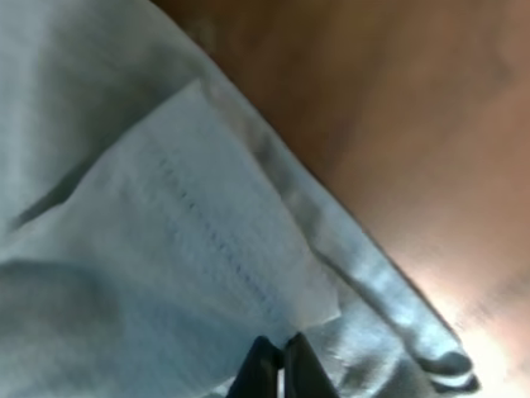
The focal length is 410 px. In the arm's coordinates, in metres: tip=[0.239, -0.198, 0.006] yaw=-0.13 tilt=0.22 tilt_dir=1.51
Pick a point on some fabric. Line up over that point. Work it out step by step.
Fabric: pixel (91, 273)
Where the gripper would land: (277, 330)
Gap right in the picture ≈ -0.047 m
Gap up in the picture ≈ 0.018 m
Picture right, in the arm's axes = (cos(yaw), sin(yaw)) = (cos(-0.13), sin(-0.13)) = (0.992, -0.130)
Picture up, in the arm's axes = (-sin(yaw), cos(yaw)) = (0.130, 0.992)
Move = gap right × picture right + gap up × picture up = -0.047 × (0.992, -0.130) + 0.018 × (0.130, 0.992) = (-0.044, 0.024) m
Goal = tip + move = (0.239, -0.198) + (-0.044, 0.024) = (0.195, -0.174) m
Length of the move = √((-0.044)² + 0.024²) = 0.050 m
Lined up before moving (within 0.02 m)? 0.050 ≥ 0.02, so no
